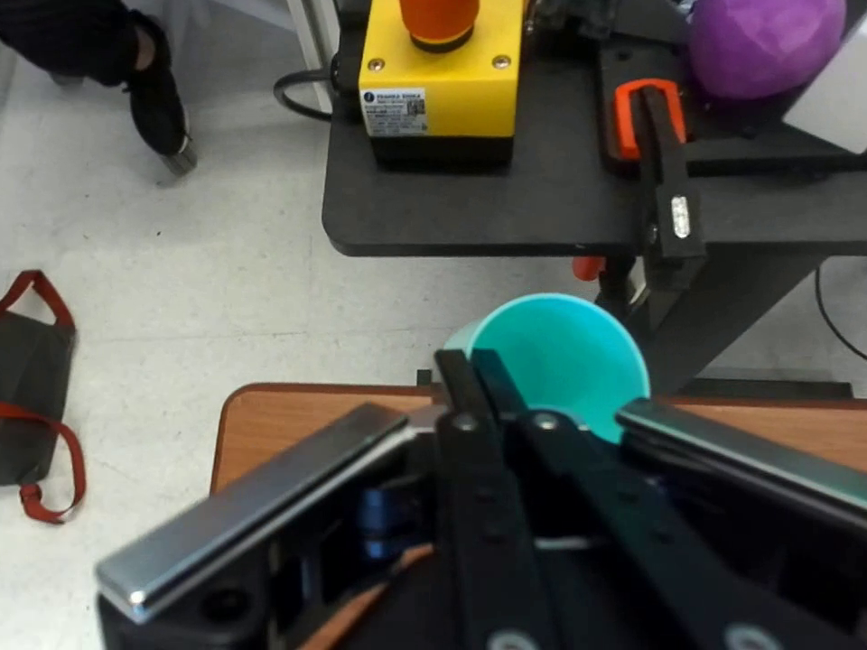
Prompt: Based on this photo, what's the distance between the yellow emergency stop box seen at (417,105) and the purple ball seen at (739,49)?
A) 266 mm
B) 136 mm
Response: B

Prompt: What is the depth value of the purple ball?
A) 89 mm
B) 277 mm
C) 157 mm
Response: B

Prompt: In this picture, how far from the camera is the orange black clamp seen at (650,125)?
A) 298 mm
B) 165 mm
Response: A

